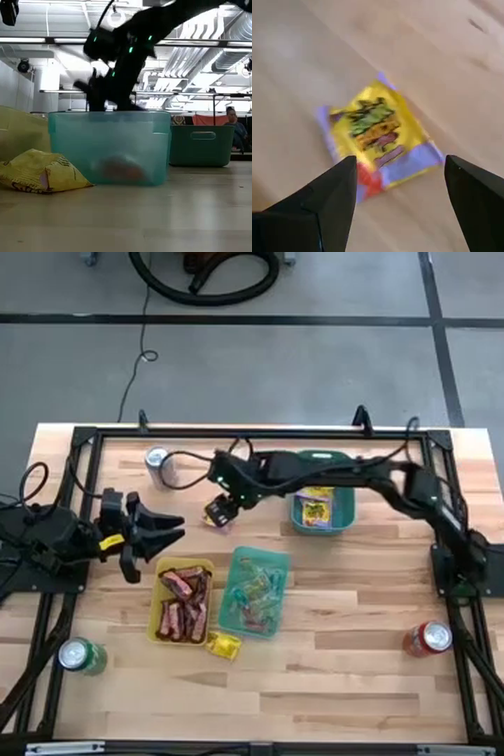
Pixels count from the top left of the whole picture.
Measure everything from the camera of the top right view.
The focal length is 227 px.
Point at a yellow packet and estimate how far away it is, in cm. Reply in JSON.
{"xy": [376, 143], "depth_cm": 17.0}
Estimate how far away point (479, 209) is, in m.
0.076
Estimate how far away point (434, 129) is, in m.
0.171
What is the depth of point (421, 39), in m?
0.177
